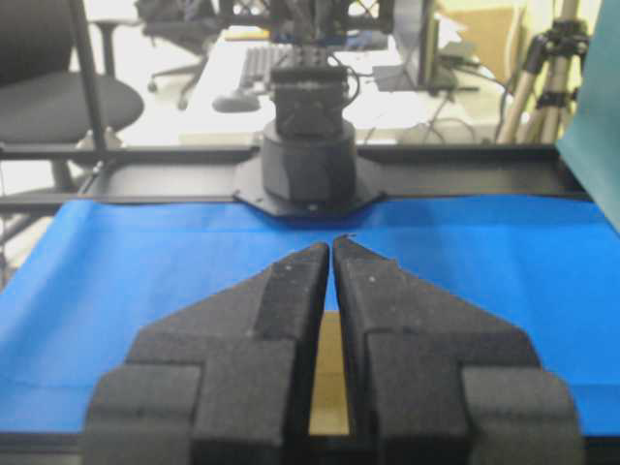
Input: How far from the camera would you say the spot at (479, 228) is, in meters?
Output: 0.686 meters
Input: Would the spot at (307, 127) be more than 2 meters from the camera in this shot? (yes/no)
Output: no
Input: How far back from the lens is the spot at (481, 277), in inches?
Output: 23.8 inches
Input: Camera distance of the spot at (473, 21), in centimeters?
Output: 250.8 centimeters
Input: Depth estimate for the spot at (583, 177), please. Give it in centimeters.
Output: 74.3 centimeters
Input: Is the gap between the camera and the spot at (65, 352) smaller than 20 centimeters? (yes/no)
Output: no
